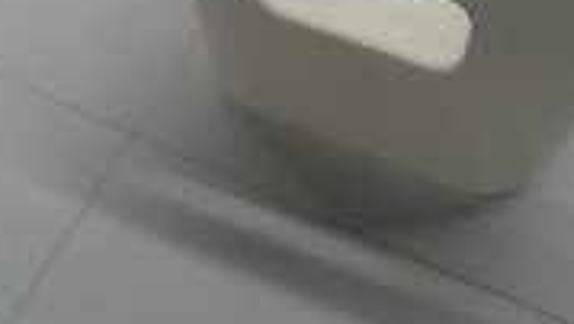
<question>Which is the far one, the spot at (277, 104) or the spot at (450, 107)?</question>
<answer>spot at (277, 104)</answer>
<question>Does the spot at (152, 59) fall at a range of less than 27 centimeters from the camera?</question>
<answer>Yes</answer>
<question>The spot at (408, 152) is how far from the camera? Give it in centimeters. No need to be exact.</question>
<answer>17</answer>
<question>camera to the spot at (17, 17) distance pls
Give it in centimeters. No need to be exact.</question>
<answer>21</answer>
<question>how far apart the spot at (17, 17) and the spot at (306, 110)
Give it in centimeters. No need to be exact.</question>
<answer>10</answer>
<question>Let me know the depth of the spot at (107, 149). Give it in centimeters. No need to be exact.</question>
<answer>19</answer>
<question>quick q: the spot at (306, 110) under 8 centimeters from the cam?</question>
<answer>No</answer>
